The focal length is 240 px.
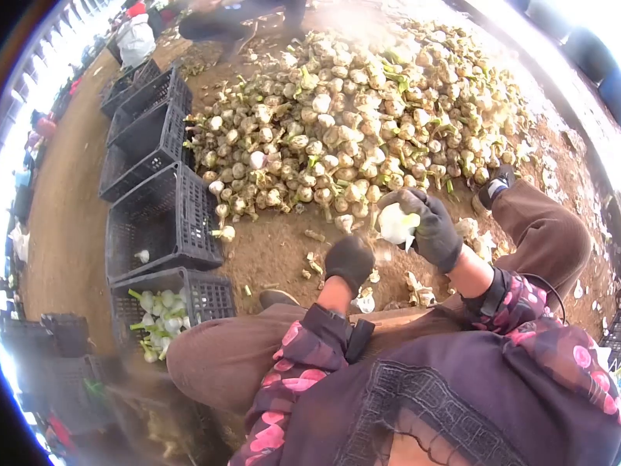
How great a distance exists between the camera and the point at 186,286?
1.744ft

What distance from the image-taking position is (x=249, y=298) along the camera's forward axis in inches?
28.74

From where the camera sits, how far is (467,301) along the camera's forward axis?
0.287m

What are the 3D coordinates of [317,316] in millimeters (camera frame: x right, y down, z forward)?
(9, 122, 339)

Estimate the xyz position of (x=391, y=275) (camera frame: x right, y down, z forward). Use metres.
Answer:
(0.237, 0.124, 0.668)

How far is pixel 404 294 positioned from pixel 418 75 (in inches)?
27.47

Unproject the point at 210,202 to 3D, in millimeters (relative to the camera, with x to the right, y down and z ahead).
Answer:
(-358, -110, 796)

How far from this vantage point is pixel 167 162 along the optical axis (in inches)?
29.39

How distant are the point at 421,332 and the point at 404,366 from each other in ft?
0.470

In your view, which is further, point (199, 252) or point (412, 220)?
point (199, 252)

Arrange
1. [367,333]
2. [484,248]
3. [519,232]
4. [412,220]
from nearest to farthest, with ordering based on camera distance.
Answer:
[412,220], [367,333], [519,232], [484,248]

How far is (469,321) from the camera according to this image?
28.1 centimetres

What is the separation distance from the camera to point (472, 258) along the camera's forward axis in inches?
10.65

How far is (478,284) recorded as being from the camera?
265 mm

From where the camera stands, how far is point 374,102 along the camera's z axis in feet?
2.016

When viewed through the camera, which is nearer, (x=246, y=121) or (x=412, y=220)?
(x=412, y=220)

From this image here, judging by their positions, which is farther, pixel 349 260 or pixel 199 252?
pixel 199 252

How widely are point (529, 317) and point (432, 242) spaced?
0.190 m

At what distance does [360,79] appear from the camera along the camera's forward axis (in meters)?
0.589

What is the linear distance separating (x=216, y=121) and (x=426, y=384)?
0.926 meters

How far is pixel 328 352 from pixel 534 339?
25.8cm

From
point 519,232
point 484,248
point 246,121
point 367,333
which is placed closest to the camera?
point 367,333

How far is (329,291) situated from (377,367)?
0.168 meters
